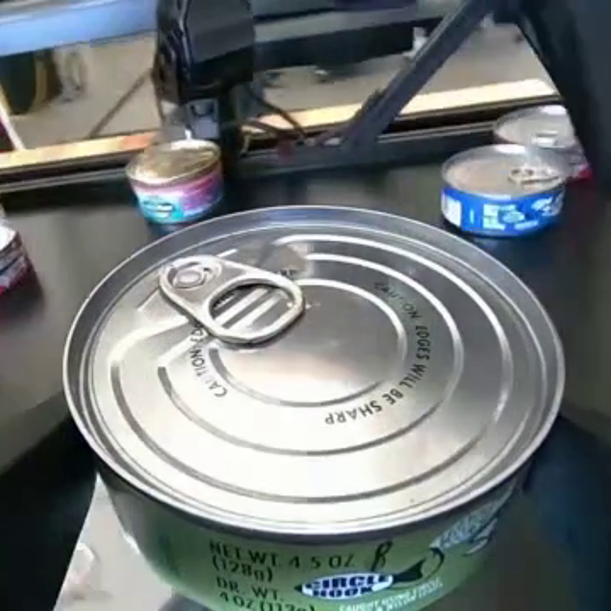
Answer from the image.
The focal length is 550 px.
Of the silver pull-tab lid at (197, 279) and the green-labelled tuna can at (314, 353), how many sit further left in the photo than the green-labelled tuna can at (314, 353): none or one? One.
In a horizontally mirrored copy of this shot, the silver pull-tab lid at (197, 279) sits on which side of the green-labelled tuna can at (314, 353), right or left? Right.
